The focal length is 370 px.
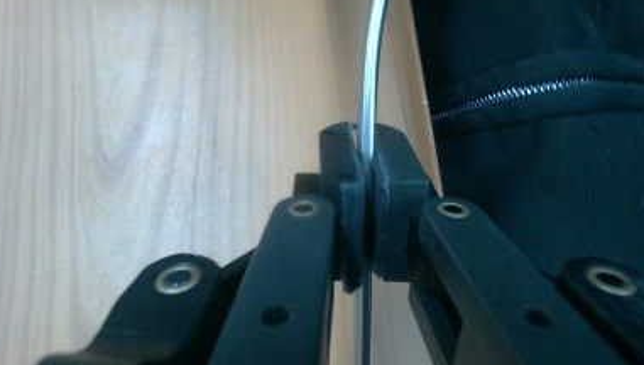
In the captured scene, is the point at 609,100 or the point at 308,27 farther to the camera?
the point at 308,27

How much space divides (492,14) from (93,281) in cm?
21.1

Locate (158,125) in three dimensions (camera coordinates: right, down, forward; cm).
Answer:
(-7.4, -2.6, 16.9)

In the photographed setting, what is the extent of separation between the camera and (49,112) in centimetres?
16.7

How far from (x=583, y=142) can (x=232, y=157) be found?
151mm

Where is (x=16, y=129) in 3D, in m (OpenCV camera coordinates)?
(-0.134, -0.023, 0.164)

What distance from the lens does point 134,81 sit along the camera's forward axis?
174 millimetres

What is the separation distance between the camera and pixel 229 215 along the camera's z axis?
0.161 m

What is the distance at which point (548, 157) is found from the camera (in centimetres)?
15.4

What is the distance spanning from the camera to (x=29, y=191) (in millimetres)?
158

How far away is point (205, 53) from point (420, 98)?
0.105 meters

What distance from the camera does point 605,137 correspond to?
147mm

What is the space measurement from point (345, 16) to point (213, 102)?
81 mm

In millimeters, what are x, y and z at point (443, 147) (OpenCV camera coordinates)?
(62, -18, 186)

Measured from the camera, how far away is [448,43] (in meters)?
0.182

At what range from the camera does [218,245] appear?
0.158 metres

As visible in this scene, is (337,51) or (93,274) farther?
(337,51)

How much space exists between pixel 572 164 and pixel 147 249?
18.2cm

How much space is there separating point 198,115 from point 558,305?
15.8 cm

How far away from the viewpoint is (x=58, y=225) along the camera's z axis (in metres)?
0.156

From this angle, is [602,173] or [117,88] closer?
[602,173]
